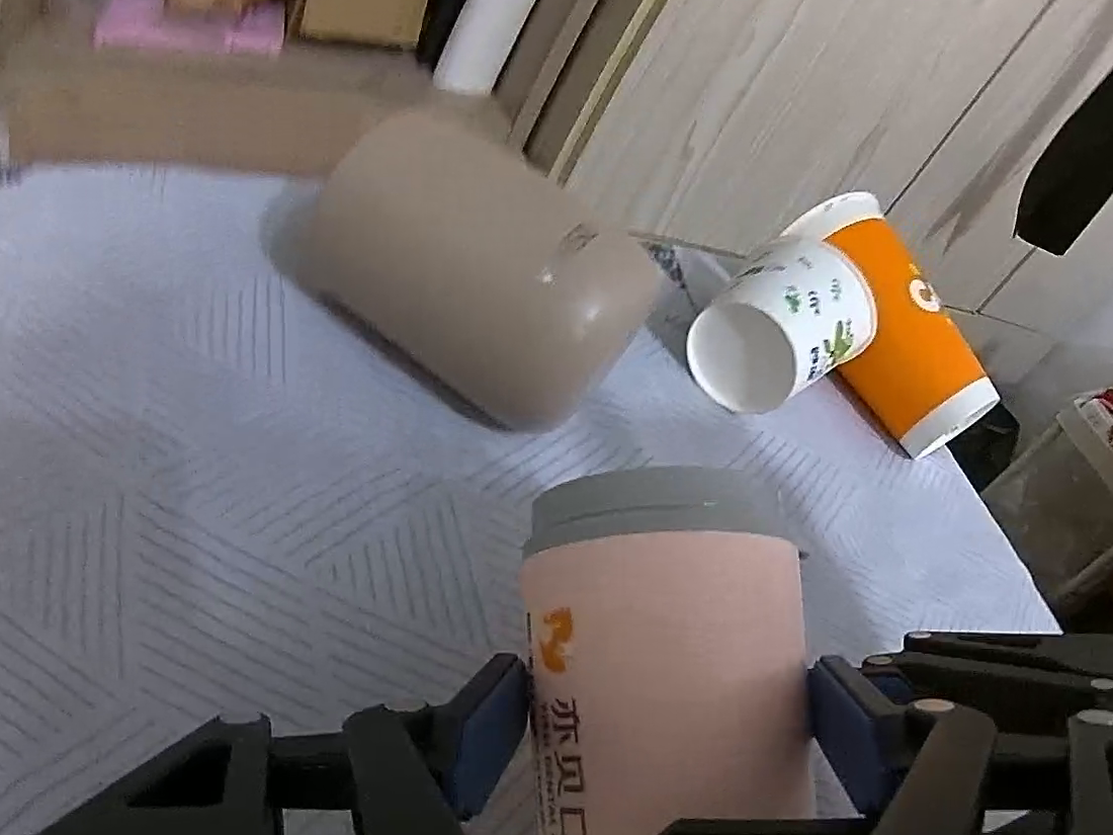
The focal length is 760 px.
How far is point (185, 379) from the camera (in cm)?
19.6
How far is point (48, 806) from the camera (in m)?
0.11
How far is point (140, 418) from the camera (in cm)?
17.9
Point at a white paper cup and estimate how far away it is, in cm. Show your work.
Pixel: (796, 315)
Edges: (740, 270), (814, 382)
Span in pixels = √((814 - 740)² + (382 - 270)²) = 134 px
Real span ≈ 5.8 cm
Depth = focal length × real span / span in pixels = 760 × 5.8 / 134 = 32.9 cm
